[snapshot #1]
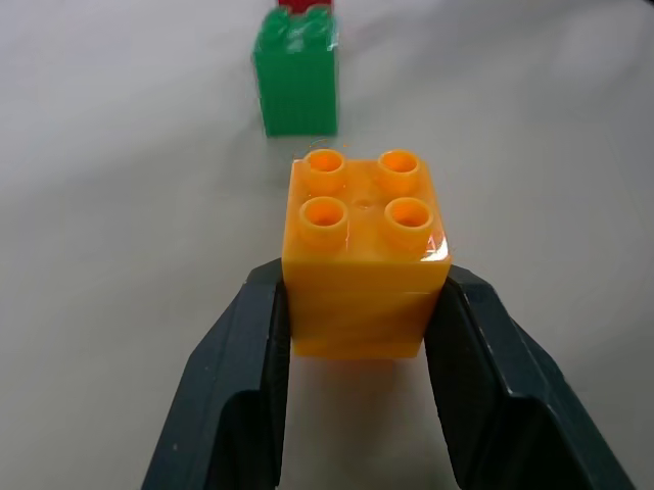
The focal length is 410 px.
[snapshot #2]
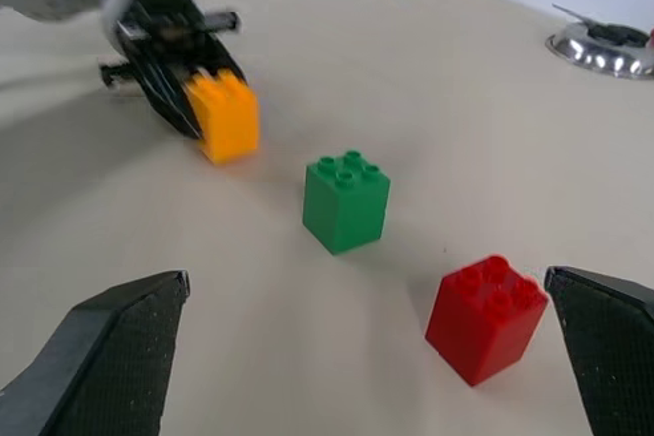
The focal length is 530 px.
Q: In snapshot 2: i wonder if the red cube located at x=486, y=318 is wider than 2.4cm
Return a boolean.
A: True
